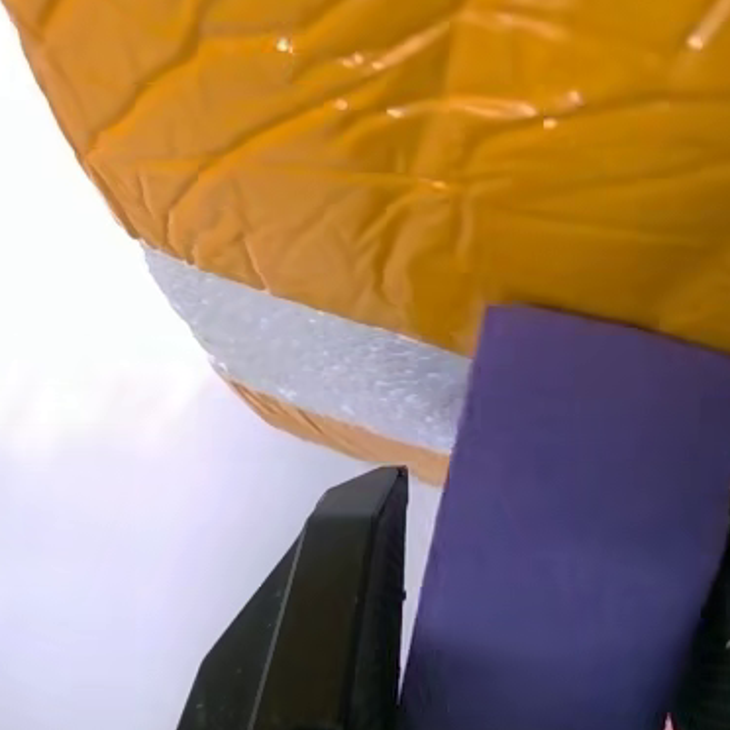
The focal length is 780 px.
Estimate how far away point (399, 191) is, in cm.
6.7
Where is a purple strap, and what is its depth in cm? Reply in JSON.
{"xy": [577, 568], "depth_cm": 7.2}
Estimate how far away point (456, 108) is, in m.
0.060
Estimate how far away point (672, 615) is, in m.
0.072
